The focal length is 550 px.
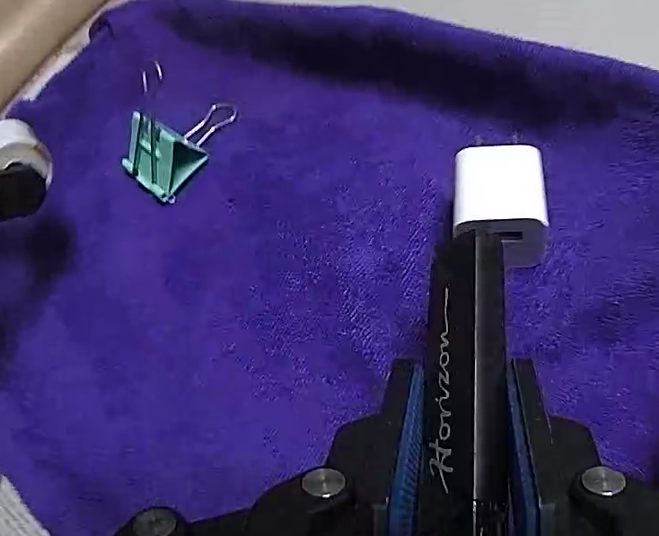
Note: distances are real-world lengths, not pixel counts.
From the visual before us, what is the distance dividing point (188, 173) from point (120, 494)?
0.420 ft

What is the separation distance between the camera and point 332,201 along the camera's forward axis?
0.198 meters

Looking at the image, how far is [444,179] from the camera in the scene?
7.40 inches

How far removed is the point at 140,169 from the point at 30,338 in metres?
0.089

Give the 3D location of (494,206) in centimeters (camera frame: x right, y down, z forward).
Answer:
(4.5, -1.7, 14.8)

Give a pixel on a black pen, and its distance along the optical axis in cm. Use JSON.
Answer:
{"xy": [471, 398], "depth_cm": 10.5}

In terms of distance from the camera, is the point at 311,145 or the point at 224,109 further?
the point at 224,109

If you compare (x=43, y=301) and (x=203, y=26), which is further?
(x=203, y=26)

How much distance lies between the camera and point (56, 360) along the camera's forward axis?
20.3 cm

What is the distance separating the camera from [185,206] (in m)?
0.222

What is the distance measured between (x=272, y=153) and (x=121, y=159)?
0.085 meters

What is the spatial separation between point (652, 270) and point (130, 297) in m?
0.183

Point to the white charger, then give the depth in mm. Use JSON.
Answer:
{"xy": [501, 202], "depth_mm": 147}

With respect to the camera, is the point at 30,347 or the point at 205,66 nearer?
the point at 30,347

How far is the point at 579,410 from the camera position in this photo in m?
0.134

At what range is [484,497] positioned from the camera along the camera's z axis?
0.093 metres

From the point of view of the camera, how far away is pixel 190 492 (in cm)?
15.9

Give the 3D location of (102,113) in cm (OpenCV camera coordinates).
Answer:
(-12.6, -7.9, 27.5)

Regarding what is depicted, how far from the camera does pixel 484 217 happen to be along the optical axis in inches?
5.78
